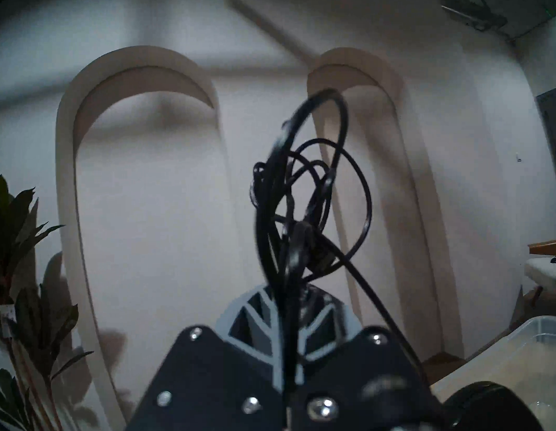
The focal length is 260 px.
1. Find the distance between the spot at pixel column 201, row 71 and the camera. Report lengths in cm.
Estimated at 127.9 cm.
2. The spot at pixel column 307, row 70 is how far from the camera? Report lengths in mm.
About 1419 mm.
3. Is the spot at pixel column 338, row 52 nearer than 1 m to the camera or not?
No.
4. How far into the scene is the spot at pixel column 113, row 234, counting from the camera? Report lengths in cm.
Maybe 124.2 cm.
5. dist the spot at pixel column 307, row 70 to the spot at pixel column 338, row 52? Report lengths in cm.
The distance is about 33.6 cm.
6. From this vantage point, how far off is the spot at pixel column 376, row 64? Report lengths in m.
1.637 m, roughly.
